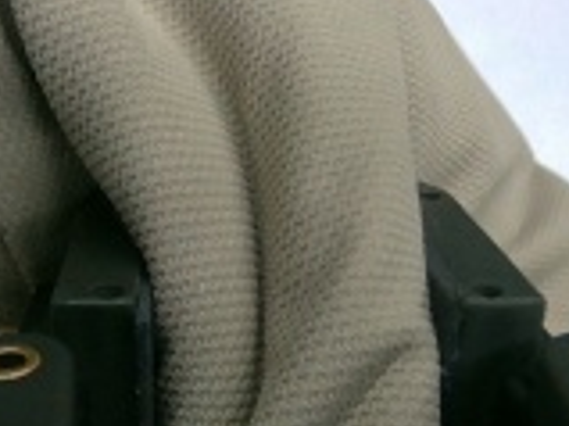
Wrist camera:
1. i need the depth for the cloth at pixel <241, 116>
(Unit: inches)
about 3.7 in
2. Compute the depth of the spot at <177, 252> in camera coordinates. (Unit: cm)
about 8.7 cm
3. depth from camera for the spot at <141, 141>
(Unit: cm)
about 8.8 cm
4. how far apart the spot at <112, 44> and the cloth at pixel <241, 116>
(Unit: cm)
about 1.7 cm
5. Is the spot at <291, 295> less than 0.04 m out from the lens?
no
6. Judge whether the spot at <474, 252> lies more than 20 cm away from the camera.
no
